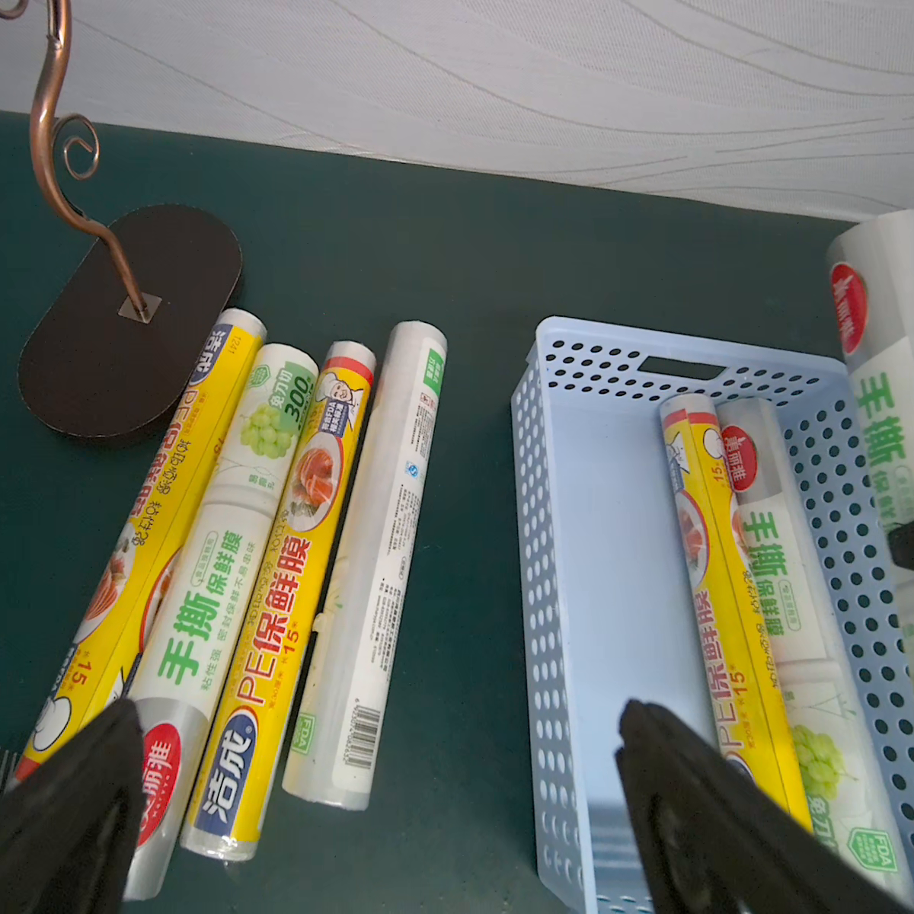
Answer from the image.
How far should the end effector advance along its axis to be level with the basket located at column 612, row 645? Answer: The basket located at column 612, row 645: 0.20m.
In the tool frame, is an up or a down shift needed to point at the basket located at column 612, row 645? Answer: It's down in the gripper's frame.
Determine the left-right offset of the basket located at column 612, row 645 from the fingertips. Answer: Should be 0.16m to the right.
